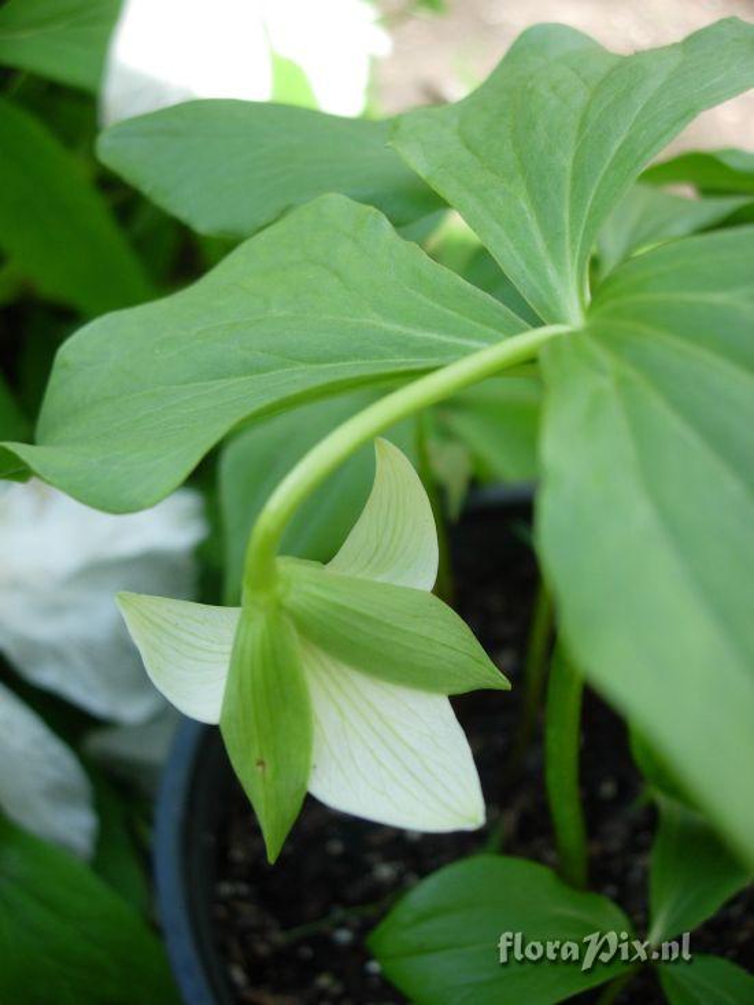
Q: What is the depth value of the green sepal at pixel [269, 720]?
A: 23 centimeters
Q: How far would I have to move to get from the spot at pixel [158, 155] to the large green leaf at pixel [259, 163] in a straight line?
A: 2 centimeters
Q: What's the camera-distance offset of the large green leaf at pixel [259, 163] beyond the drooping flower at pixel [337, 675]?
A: 8 centimeters
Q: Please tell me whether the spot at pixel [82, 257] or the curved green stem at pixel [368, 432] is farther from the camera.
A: the spot at pixel [82, 257]
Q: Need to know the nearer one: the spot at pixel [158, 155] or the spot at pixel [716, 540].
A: the spot at pixel [716, 540]
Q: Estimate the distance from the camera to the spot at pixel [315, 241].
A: 27 centimeters
